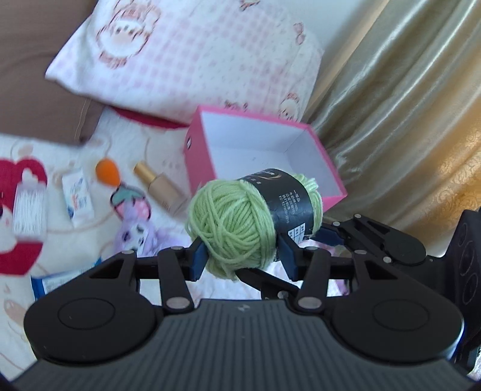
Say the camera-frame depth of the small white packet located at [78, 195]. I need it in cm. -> 27.9 centimetres
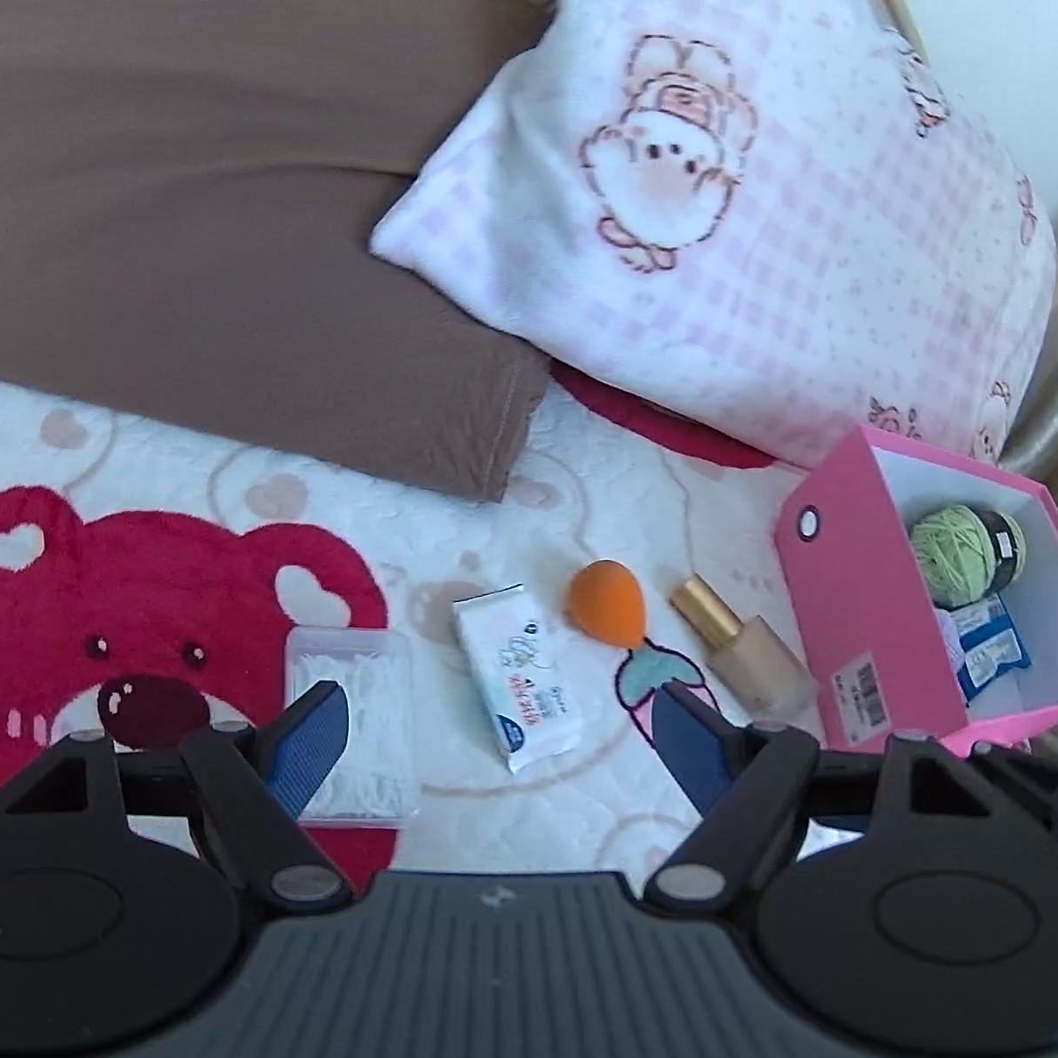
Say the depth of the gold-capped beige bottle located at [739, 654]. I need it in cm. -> 35.6 centimetres
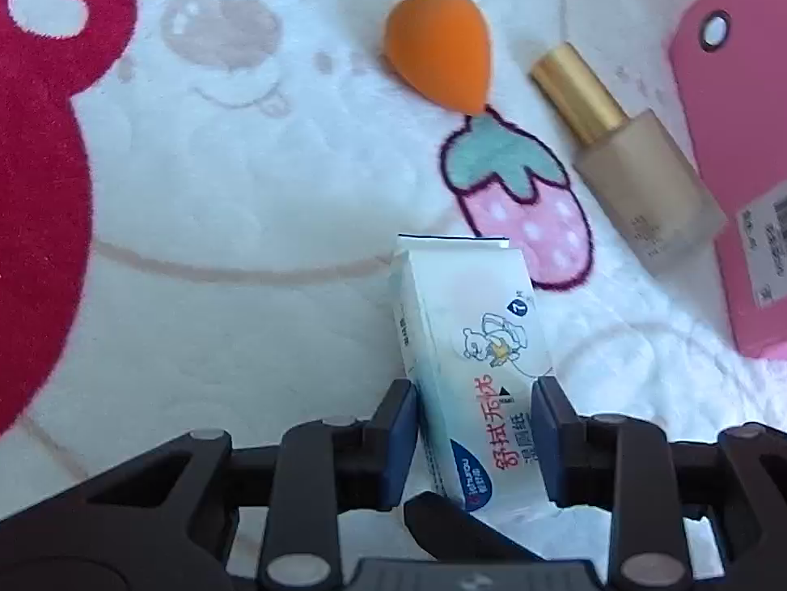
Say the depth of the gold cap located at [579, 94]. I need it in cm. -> 25.5 centimetres
